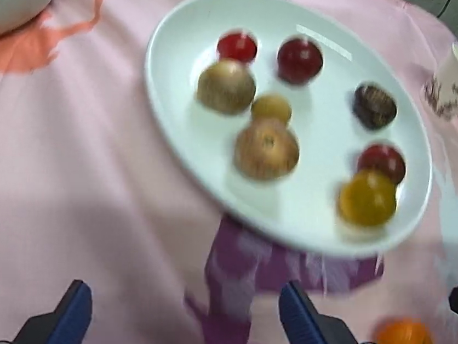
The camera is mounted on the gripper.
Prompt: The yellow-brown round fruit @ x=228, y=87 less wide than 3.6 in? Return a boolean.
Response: true

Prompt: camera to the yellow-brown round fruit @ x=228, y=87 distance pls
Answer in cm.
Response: approximately 22.1 cm

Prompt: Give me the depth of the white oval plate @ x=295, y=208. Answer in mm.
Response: approximately 220 mm

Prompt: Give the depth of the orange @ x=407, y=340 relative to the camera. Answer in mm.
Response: approximately 170 mm

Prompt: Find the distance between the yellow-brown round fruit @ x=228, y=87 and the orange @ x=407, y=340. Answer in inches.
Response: approximately 8.3 in

